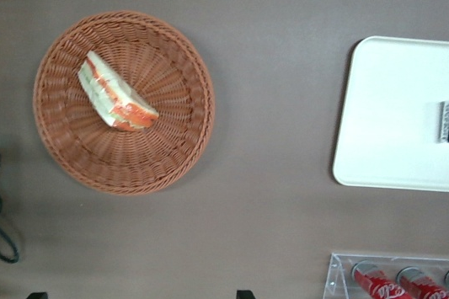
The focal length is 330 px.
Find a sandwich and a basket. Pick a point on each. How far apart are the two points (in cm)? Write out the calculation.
Sandwich: at (116, 95), depth ≈ 46.6 cm
Basket: at (179, 149), depth ≈ 57.8 cm
Offset across the image ≈ 11.2 cm
Depth offset = 57.8 − 46.6 = 11.2 cm
Total distance = √(offset across the image² + depth offset²) = √(11.2² + 11.2²) = 15.8 cm
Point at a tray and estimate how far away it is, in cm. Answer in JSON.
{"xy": [387, 111], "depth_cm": 58.8}
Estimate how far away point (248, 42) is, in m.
0.56
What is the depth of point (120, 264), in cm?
65.4
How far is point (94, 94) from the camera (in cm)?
49.0
